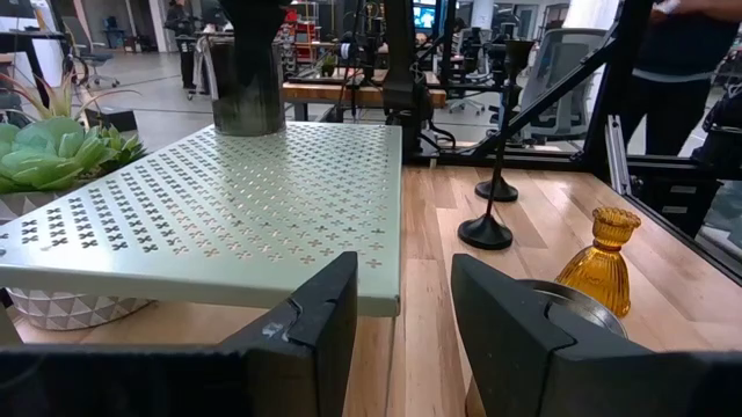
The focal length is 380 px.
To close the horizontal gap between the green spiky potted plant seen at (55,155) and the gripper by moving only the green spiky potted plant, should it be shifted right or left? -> Right.
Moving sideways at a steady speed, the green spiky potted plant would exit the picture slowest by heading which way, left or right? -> Right.
